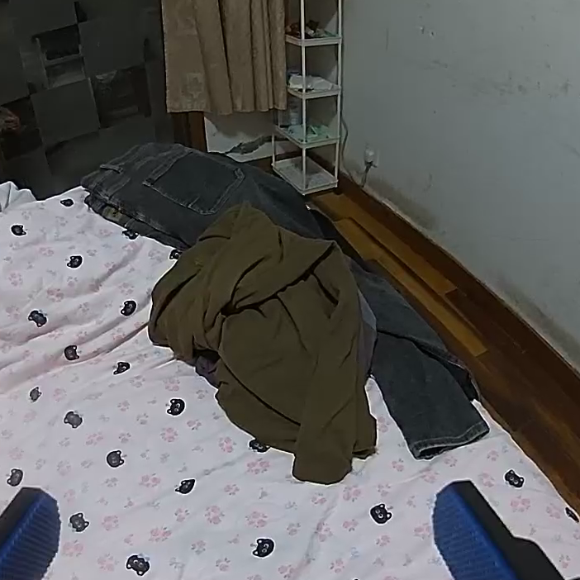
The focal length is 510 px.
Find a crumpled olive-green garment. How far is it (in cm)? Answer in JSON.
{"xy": [276, 337], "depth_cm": 80.3}
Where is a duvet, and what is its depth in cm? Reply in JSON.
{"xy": [59, 387], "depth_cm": 87.8}
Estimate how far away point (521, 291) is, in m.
1.47
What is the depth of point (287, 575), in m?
0.63
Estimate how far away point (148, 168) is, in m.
1.02
